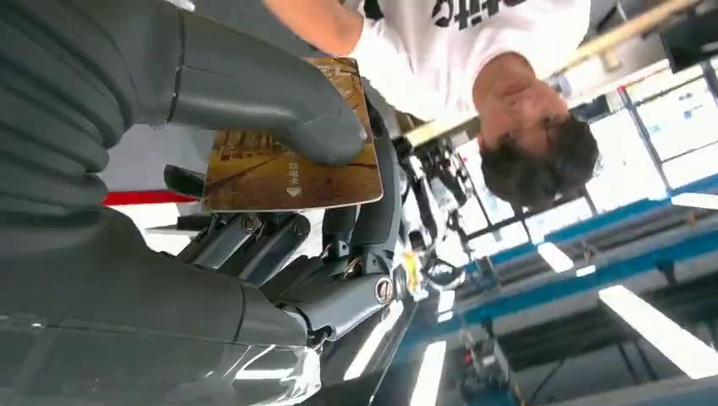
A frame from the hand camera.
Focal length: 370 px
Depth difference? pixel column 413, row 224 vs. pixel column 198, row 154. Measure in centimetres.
Approx. 61 cm
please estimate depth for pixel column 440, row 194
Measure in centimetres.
Approx. 479 cm
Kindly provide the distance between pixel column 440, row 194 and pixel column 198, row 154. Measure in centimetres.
Approx. 381 cm
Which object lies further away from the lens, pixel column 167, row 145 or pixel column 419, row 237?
Pixel column 419, row 237
